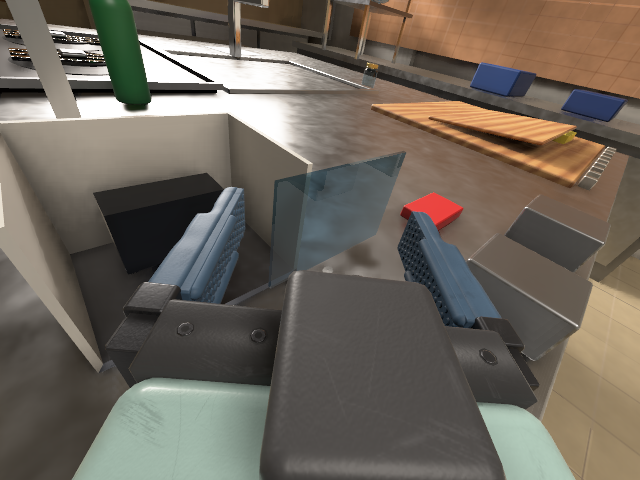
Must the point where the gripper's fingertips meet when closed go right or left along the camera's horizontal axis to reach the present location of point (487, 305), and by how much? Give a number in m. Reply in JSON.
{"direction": "right", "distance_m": 0.059}

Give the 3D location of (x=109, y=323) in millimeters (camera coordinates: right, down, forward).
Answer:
(-168, 67, 212)

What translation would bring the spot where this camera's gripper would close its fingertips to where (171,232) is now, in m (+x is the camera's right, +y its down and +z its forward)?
(-0.147, 0.005, 0.099)

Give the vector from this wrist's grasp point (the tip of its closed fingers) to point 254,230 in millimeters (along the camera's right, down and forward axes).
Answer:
(-85, 0, 173)

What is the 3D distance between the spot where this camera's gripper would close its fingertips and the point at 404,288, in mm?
105

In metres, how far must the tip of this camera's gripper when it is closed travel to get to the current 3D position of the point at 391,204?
0.328

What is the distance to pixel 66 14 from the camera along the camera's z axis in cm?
266.3

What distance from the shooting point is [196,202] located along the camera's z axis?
10.10 inches

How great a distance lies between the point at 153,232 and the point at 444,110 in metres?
1.279

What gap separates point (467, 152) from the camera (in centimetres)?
78.3

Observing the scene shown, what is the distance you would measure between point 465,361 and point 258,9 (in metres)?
5.005

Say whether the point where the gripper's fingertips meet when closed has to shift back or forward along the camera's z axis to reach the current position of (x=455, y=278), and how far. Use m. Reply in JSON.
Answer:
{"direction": "back", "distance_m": 0.048}

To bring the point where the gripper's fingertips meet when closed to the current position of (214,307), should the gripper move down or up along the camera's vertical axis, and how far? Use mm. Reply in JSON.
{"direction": "down", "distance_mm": 30}

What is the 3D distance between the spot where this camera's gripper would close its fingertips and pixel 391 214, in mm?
299

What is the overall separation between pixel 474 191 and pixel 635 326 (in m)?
2.097

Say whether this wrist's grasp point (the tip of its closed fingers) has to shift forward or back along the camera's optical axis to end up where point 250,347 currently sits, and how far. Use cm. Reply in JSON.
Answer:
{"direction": "back", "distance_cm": 9.4}

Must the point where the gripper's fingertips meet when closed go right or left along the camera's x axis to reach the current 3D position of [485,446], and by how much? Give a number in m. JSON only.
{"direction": "right", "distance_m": 0.018}

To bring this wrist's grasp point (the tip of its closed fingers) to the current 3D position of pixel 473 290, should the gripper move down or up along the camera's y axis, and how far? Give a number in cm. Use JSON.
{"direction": "down", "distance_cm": 3.2}

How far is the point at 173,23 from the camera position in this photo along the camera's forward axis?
299.0cm

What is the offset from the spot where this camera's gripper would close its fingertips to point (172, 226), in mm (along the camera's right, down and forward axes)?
(-144, -1, 96)
